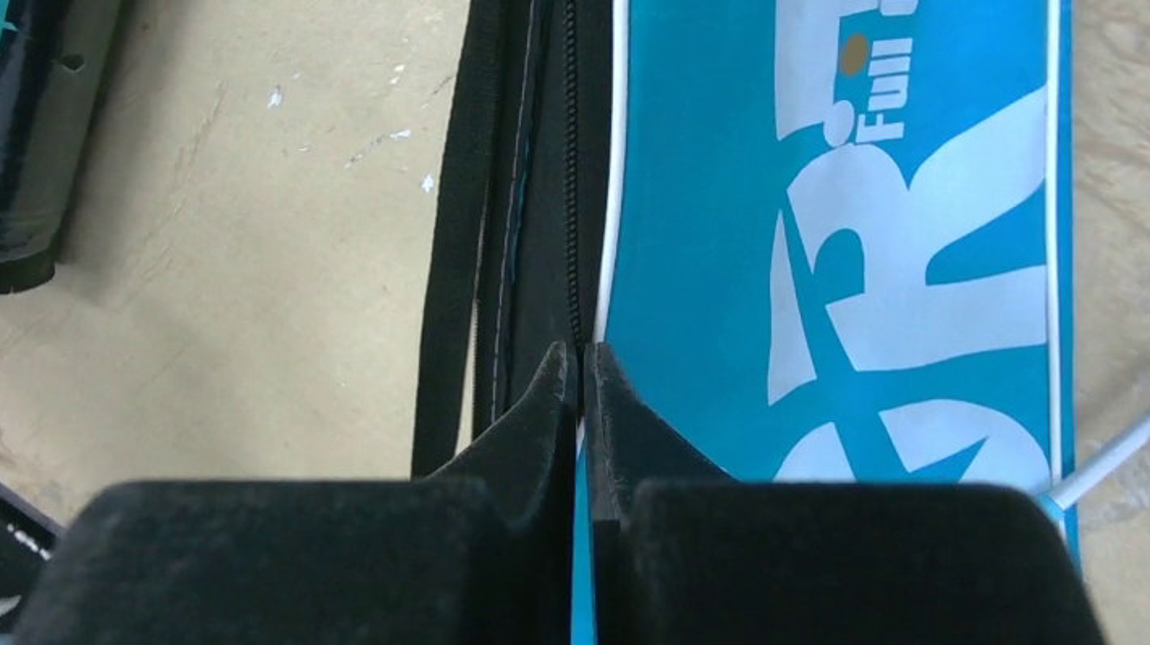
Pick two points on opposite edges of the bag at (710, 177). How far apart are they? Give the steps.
Physical size ≈ 22.3 cm
Edges: (442, 168), (1067, 189)
Apparent size = √((1067 - 442)² + (189 - 168)²) = 625 px
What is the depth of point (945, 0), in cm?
22.9
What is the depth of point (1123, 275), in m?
0.242
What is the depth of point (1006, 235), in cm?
23.9
